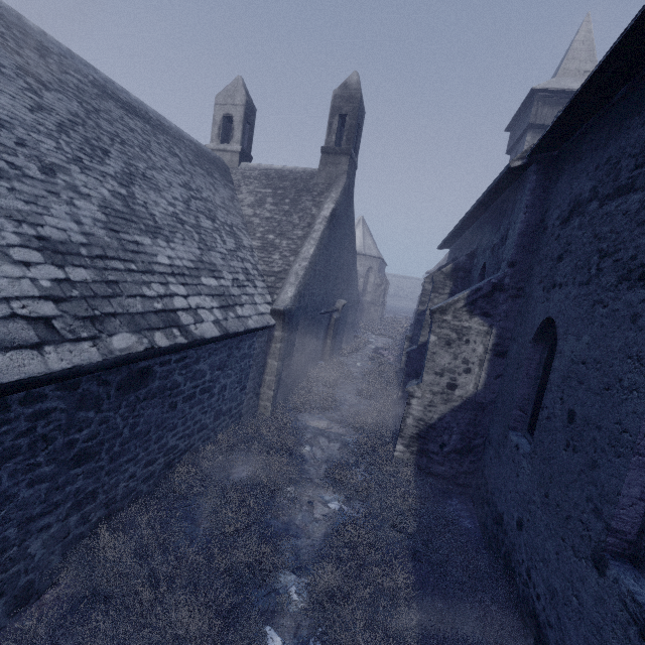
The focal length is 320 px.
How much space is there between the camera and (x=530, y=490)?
4.60 meters

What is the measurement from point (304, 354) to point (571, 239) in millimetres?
8613

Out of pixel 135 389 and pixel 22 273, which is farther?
pixel 135 389

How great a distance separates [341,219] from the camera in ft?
45.5

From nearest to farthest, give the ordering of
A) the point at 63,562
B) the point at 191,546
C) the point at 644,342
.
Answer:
the point at 644,342 → the point at 63,562 → the point at 191,546

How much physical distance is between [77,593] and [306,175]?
14.6 meters

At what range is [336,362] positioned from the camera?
613 inches

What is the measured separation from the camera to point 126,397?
177 inches

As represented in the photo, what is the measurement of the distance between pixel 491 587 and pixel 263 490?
3.84m

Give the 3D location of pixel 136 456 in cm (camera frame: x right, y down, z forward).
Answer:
(-282, 203, 489)

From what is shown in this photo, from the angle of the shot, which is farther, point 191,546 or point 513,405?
point 513,405

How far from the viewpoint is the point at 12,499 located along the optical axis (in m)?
3.30

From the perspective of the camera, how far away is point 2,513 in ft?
10.6

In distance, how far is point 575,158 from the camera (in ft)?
17.4

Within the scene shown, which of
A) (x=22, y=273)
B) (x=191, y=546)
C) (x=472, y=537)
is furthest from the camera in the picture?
(x=472, y=537)

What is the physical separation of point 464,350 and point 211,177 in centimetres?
1070

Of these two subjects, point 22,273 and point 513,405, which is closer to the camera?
point 22,273

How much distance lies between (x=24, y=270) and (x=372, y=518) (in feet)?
21.2

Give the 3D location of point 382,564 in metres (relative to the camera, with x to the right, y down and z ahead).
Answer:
(0.88, 3.56, 4.73)

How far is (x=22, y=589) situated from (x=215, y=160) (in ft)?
48.7

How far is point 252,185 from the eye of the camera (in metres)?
14.1

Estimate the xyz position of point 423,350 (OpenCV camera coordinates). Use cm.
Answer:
(356, 97, 1133)

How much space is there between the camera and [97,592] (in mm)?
3828
